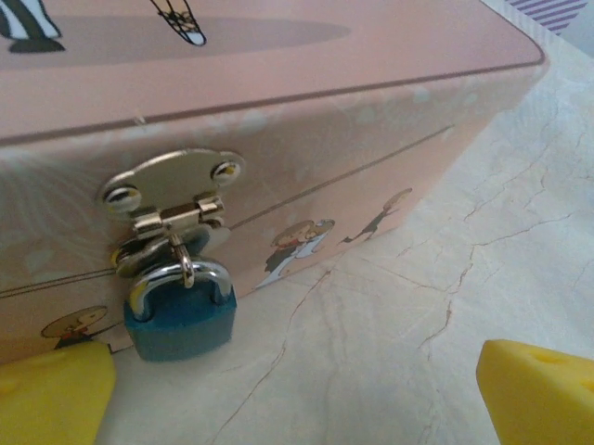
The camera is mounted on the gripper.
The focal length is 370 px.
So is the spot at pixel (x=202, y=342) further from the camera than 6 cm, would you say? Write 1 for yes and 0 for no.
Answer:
1
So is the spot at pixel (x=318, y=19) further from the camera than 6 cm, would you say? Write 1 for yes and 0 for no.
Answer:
1
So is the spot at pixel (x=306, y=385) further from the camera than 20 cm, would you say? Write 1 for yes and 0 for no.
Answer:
0
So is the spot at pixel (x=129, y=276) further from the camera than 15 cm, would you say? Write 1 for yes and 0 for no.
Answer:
0
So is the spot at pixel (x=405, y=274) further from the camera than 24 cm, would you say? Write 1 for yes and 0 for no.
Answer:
0
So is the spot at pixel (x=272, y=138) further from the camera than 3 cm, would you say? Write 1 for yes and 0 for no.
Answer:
1
